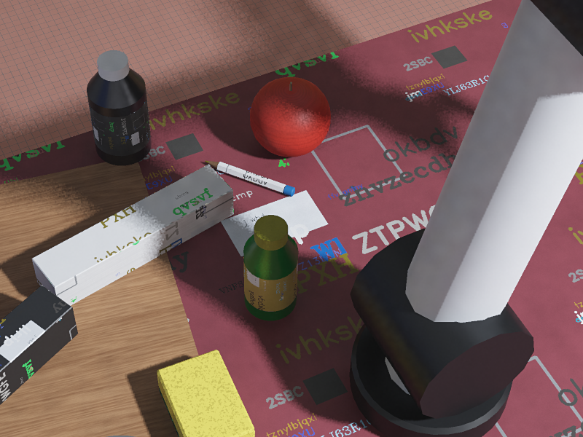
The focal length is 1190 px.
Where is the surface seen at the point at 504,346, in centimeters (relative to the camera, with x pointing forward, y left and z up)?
(95.2, -17.0, -10.2)

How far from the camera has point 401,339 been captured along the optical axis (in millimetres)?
961

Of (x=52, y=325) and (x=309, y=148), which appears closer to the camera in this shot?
(x=52, y=325)

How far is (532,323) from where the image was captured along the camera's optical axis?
3.668 feet

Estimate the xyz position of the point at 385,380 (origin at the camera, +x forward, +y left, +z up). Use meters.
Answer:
(1.034, -0.082, -0.140)

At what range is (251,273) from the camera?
3.507 feet

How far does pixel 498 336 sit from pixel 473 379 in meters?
0.055

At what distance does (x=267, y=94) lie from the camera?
3.945 ft

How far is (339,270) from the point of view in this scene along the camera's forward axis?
115.3 centimetres

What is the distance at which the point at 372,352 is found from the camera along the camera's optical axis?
3.453 feet

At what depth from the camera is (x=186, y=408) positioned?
1014mm

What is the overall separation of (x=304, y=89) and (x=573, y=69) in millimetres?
471

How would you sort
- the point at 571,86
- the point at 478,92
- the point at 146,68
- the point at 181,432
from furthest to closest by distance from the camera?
the point at 146,68 → the point at 478,92 → the point at 181,432 → the point at 571,86

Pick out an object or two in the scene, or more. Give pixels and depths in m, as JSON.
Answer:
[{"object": "pencil", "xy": [253, 178], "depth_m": 1.214}]

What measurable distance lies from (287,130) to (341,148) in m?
0.087

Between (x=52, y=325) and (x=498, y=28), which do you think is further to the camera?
(x=498, y=28)

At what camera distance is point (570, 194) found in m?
1.220

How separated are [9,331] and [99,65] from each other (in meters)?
0.276
